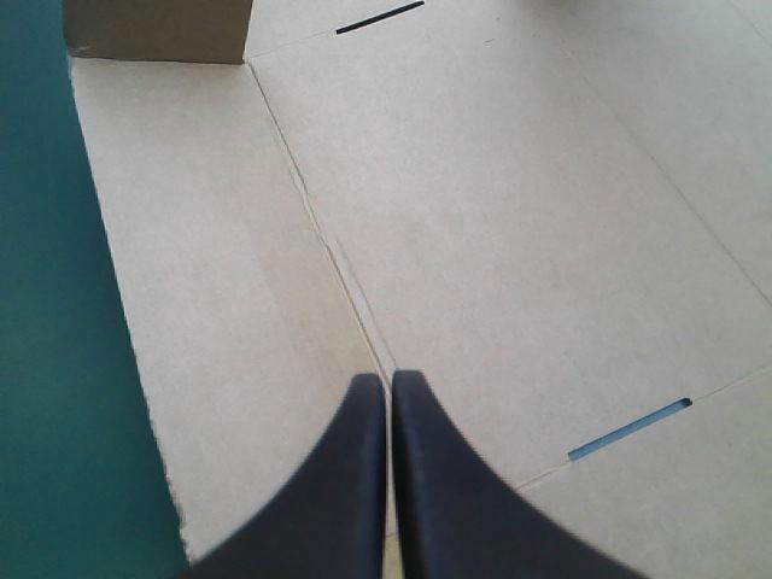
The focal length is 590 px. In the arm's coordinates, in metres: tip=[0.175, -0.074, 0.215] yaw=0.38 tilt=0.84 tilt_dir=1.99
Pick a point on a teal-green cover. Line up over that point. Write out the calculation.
Teal-green cover: pixel (87, 509)
Spot straight below the gripper: (403, 496)
Gap right in the image ~ -0.136 m
Gap up in the image ~ -0.002 m
Image right, in the arm's axes = (cos(yaw), sin(yaw)) = (cos(0.38), sin(0.38)) = (0.929, 0.371)
Image up, in the arm's axes = (-sin(yaw), cos(yaw)) = (-0.371, 0.929)
Move = gap right * image right + gap up * image up = -0.136 * (0.929, 0.371) + (-0.002) * (-0.371, 0.929) = (-0.126, -0.052) m
Goal = tip + move = (0.175, -0.074) + (-0.126, -0.052) = (0.049, -0.126) m
Length of the move = sqrt((-0.126)**2 + (-0.052)**2) = 0.136 m
Lined up already (within 0.02 m)? 0.136 >= 0.02, so no
